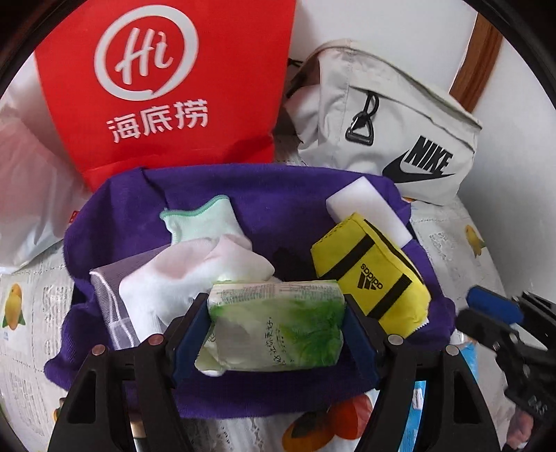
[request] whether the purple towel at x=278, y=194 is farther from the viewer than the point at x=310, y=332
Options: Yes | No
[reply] Yes
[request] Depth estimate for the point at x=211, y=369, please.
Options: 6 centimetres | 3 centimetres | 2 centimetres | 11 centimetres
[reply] 11 centimetres
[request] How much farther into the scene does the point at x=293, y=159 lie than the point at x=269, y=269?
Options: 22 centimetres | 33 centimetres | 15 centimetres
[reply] 15 centimetres
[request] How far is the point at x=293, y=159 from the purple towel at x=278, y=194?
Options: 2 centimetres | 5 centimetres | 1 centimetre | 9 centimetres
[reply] 9 centimetres
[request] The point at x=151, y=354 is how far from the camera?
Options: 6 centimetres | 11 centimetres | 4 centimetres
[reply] 6 centimetres
